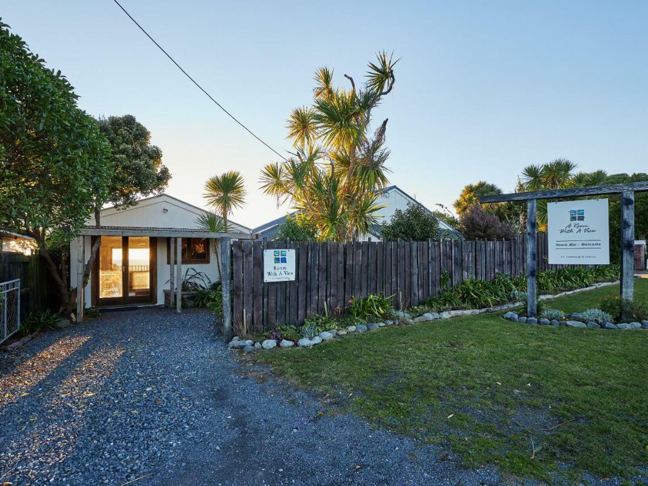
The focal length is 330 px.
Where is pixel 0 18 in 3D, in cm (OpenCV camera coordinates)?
(-280, -195, 288)

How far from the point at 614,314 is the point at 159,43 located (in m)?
10.7

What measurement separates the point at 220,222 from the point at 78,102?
662cm

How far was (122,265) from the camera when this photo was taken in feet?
31.2

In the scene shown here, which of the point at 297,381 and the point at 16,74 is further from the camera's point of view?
the point at 297,381

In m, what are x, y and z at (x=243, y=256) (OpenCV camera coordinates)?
(-1.33, 0.22, 5.51)

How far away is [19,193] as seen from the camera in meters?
2.96

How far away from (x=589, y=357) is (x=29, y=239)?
9046mm

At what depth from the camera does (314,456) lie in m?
2.39

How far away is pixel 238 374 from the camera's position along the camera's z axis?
4164mm

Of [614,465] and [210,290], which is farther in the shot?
[210,290]

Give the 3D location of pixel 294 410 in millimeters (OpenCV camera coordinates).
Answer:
(-271, 1565, 3116)

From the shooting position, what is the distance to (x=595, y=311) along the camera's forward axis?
20.3 feet

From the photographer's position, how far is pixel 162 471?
2250 millimetres

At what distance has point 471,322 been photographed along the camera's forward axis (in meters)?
6.41

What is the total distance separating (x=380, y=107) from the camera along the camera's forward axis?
27.4 feet

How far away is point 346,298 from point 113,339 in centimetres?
428

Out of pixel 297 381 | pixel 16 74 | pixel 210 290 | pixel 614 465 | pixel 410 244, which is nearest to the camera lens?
pixel 614 465

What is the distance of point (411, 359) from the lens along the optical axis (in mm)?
4321

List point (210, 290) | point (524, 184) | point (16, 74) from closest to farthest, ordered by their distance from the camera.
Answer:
1. point (16, 74)
2. point (210, 290)
3. point (524, 184)

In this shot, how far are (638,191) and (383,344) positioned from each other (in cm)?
519

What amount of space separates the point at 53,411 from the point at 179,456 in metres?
1.69

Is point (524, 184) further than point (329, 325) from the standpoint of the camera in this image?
Yes
